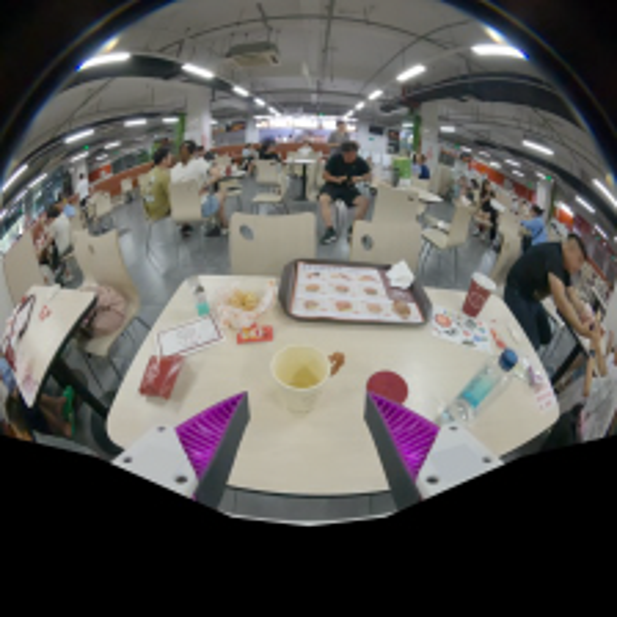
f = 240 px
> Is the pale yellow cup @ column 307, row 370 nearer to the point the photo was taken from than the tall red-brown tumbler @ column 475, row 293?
yes
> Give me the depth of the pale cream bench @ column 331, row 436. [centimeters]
Maybe 37.6 centimeters.
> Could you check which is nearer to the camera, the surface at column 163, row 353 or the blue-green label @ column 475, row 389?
Looks like the blue-green label @ column 475, row 389.
